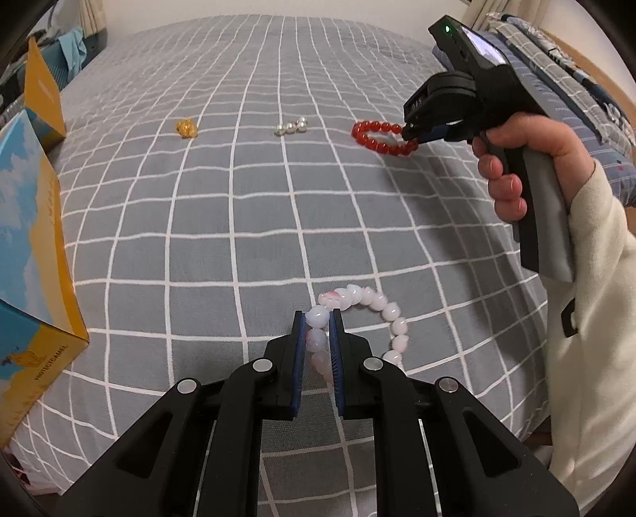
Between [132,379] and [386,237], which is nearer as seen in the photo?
[132,379]

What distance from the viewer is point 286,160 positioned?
21.0cm

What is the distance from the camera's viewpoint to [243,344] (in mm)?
137

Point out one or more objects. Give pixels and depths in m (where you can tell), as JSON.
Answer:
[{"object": "pale pink bead bracelet", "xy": [374, 304]}, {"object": "grey checked bedspread", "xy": [258, 223], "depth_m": 0.175}, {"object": "red bracelet", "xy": [378, 137]}]

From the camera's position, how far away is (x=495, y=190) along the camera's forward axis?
0.131 m

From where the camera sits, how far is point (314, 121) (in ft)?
0.854

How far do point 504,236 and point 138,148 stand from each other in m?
0.430

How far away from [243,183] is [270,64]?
0.394 meters

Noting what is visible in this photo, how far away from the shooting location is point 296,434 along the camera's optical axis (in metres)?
0.114

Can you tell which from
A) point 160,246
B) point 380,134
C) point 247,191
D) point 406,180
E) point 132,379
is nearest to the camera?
point 132,379

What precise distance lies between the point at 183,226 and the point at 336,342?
141 millimetres

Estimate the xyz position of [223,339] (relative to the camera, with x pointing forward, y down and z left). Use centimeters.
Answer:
(13.6, 4.7, 5.6)

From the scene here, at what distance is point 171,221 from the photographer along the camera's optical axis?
16.2 cm

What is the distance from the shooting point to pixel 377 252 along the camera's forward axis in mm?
180

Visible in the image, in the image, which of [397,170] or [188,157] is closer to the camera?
[188,157]

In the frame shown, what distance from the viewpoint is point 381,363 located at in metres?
0.073

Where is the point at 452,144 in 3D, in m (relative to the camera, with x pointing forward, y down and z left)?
(0.306, -0.182, -0.212)

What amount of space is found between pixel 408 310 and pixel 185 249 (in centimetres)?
16.2
